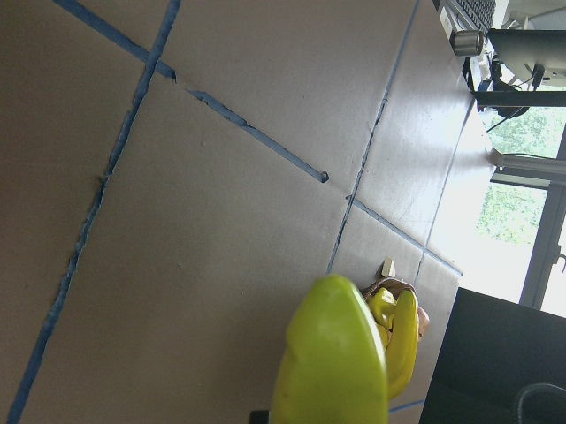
### Distance from camera to the surface at <205, 198> minus distance to the surface at <140, 197>: what is it?
0.059 metres.

### Which is more close to camera, the surface at <179, 238> or the surface at <263, 137>?
The surface at <179, 238>.

### Check whether the surface at <172, 185> lies at a greater depth than the surface at <425, 221>. (Y/N)
N.

